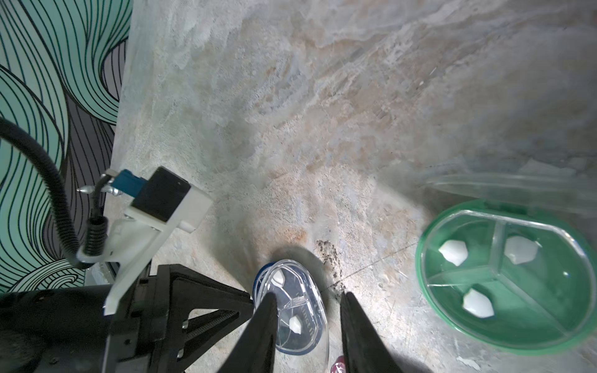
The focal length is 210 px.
Approach-axis distance from fingertips to the green pillbox @ x=504, y=277, please.
Around 21 millimetres forward.
Which way should I jog the tool to line it up with the green pillbox @ x=504, y=277, left or right?
For the green pillbox @ x=504, y=277, it's right.
